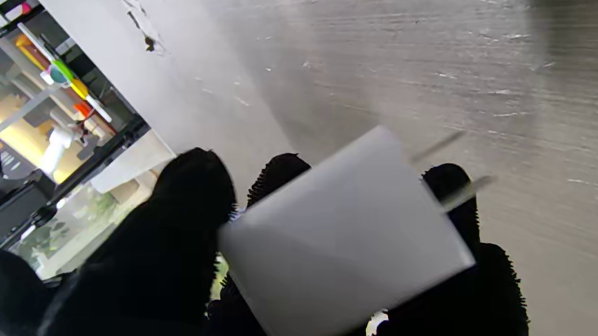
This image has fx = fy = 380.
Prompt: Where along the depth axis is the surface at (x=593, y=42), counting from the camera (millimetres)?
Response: 107 millimetres

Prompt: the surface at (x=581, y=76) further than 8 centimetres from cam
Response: yes

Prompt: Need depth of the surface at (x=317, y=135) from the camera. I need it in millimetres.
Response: 284 millimetres

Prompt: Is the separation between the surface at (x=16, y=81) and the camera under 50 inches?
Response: no

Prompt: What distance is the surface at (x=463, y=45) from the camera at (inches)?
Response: 5.4 inches

